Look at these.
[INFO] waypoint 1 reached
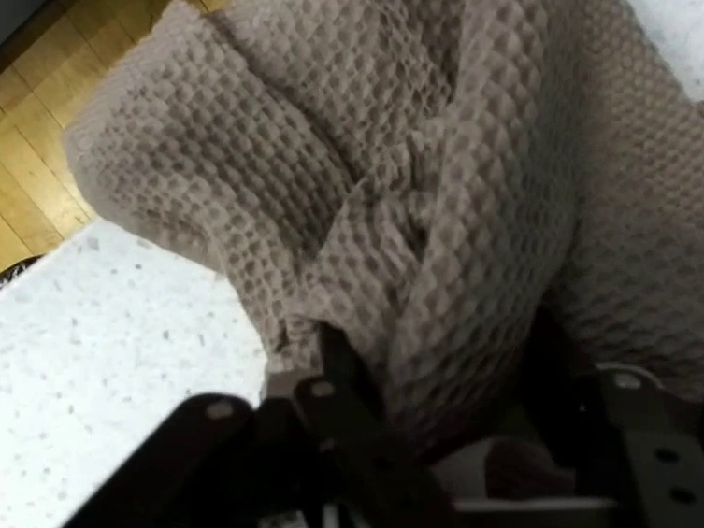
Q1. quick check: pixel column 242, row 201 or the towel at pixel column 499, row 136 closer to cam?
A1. The closer one is the towel at pixel column 499, row 136.

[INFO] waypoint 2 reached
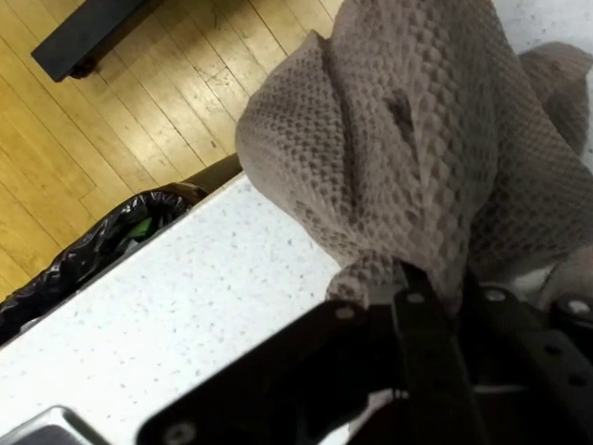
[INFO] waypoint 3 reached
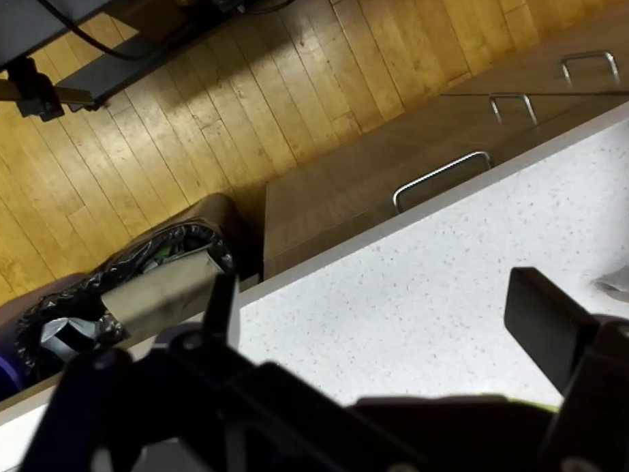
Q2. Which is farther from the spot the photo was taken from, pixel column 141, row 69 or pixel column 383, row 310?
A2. Probably pixel column 141, row 69.

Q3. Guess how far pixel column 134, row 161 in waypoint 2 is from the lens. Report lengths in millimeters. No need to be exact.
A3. It's about 1125 millimeters away.

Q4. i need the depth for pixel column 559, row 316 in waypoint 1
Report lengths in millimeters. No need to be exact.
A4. 161 millimeters or so.

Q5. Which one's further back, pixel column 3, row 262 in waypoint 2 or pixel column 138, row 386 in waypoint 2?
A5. I'd go with pixel column 3, row 262 in waypoint 2.

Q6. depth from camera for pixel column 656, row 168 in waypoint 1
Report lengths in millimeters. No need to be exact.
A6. 167 millimeters or so.

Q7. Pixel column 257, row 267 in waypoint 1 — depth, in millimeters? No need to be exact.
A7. The depth is 163 millimeters.

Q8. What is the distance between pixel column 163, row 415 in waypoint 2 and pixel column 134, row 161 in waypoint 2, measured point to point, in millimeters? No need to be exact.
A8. Close to 1095 millimeters.

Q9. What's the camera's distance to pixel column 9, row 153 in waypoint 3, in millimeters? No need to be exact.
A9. 1156 millimeters, roughly.

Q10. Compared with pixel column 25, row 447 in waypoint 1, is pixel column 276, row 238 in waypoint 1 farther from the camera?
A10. no

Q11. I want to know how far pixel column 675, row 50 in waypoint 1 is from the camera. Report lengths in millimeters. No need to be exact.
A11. Maybe 189 millimeters.

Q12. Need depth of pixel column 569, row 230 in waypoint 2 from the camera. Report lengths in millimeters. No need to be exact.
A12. Maybe 164 millimeters.

